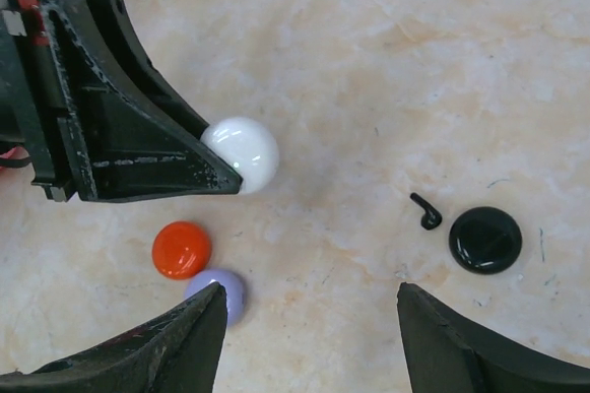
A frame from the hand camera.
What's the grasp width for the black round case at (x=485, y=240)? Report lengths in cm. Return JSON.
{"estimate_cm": 4.7}
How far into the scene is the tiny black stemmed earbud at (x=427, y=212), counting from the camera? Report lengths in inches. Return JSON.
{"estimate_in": 11.6}
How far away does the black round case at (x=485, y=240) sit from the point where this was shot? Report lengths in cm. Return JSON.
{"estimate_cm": 27.5}
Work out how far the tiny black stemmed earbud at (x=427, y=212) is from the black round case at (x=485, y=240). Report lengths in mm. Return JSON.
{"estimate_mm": 46}
